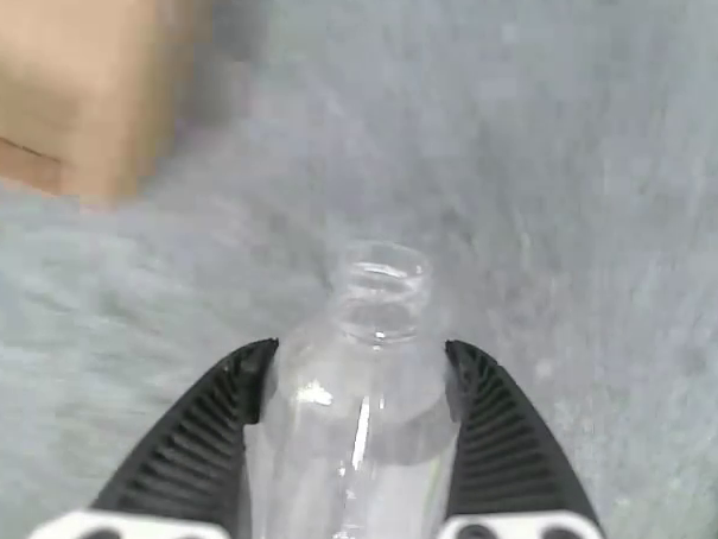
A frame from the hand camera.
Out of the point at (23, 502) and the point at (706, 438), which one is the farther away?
the point at (706, 438)
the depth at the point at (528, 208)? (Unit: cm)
roughly 22.3 centimetres
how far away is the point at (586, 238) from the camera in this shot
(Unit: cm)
roughly 22.9 centimetres
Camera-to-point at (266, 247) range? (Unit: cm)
roughly 21.3 centimetres
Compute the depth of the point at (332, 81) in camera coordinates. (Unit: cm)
roughly 20.5 centimetres
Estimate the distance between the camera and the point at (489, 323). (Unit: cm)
roughly 23.0 centimetres
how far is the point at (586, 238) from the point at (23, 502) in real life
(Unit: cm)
roughly 25.7 centimetres
